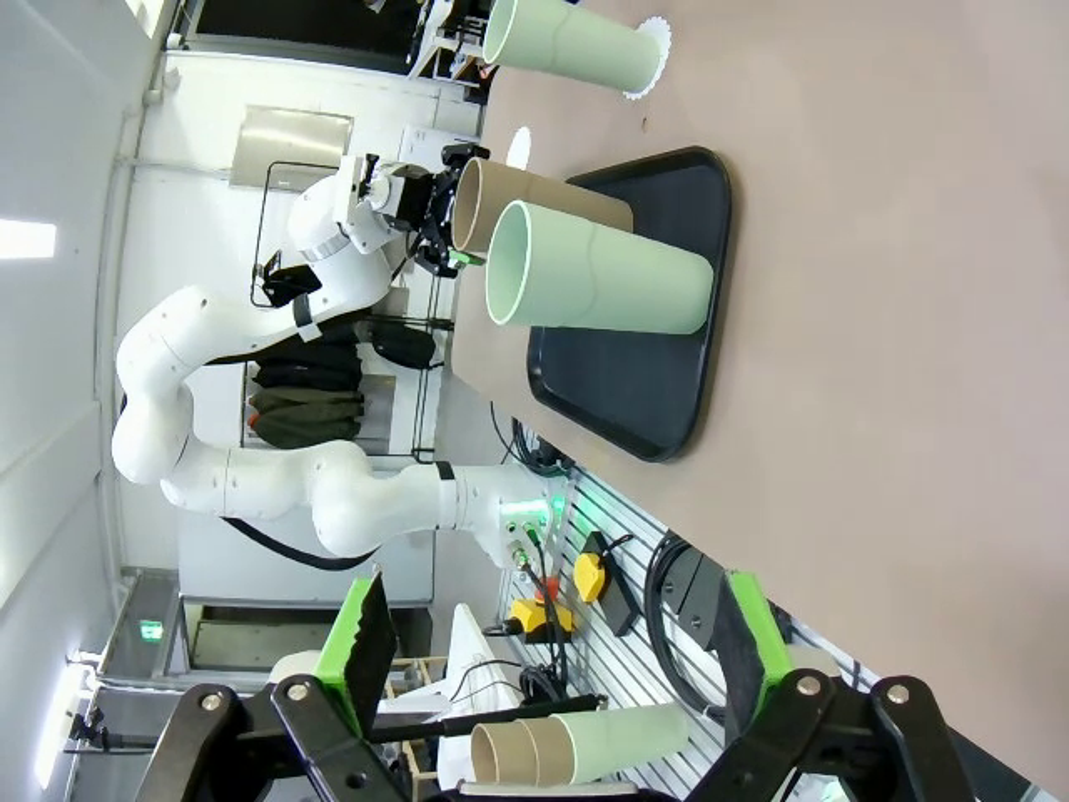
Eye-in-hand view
Prompt: length the mint cup at (570, 271) please
A. 113.6 centimeters B. 60.8 centimeters C. 17.4 centimeters D. 32.5 centimeters
Response: C

Prompt: Looking at the picture, what's the actual width of the mint cup at (570, 271)?
A. 7.3 centimeters B. 4.3 centimeters
Response: A

